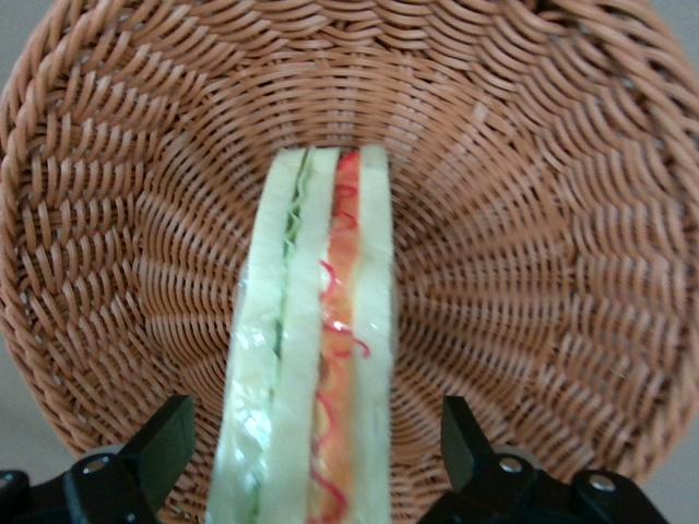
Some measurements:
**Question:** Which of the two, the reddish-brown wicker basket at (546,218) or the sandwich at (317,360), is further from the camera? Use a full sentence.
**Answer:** Comparing the sandwich at (317,360) and the reddish-brown wicker basket at (546,218), the more distant object is the reddish-brown wicker basket.

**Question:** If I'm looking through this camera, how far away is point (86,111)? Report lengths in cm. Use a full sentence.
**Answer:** The z-distance from the camera to point (86,111) is 16.8 centimetres.

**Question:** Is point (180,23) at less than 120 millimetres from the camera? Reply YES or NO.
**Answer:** NO

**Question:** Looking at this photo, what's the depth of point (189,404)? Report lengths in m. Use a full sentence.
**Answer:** Point (189,404) is at a depth of 0.147 metres.

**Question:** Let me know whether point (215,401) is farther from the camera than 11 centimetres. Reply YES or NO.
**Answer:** YES

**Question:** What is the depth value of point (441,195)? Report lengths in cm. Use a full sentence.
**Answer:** From the viewpoint of this photo, point (441,195) is 19.1 centimetres away.

